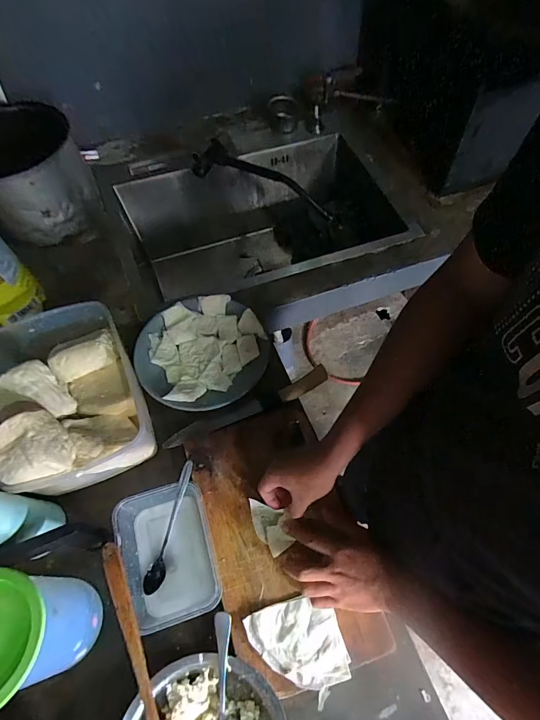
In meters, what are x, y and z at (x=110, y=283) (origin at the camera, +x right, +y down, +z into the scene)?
(-0.290, -0.128, 0.775)

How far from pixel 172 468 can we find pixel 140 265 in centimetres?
69.3

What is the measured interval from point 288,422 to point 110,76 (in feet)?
2.73

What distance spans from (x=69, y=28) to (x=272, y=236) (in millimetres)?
547

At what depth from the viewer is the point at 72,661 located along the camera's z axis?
41.3 centimetres

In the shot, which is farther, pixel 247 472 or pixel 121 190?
pixel 121 190

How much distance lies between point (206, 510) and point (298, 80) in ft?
3.66

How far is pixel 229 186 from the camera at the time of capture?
3.382 feet

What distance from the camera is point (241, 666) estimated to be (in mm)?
378

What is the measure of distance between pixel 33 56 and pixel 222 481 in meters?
0.88

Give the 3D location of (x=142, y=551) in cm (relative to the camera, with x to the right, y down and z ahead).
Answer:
(-17.1, 26.7, 49.6)

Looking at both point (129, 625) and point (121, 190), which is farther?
point (121, 190)

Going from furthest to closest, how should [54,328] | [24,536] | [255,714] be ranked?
[54,328] → [24,536] → [255,714]

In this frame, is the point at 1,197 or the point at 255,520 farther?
the point at 1,197

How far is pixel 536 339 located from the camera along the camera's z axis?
0.650 feet

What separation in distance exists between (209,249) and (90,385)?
62.8 centimetres

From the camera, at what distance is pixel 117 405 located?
579 mm

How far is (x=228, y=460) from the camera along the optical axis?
0.55m

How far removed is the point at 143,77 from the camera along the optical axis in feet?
3.15

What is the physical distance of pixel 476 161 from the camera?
826mm

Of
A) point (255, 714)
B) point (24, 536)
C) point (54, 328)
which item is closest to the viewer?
point (255, 714)

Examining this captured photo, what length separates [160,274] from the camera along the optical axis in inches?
44.06

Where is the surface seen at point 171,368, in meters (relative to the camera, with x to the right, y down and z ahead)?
(-0.158, 0.026, 0.647)
